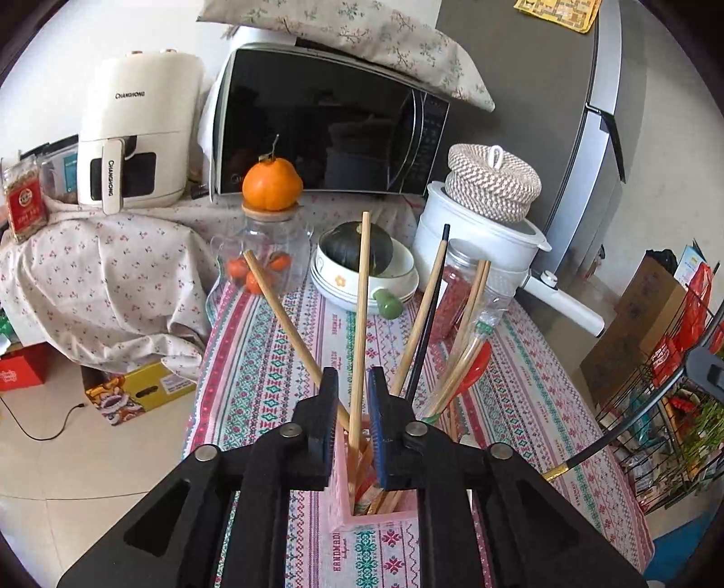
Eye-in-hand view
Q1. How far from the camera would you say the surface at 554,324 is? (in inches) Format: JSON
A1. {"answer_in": 45.2}

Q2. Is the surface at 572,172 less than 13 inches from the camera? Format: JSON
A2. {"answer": false}

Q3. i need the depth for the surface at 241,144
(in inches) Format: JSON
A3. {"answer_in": 13.6}

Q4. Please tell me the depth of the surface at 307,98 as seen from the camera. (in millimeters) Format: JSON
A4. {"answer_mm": 346}

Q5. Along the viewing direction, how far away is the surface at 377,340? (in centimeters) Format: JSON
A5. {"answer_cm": 37.9}

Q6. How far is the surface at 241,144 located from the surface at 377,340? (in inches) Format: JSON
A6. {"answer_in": 14.1}

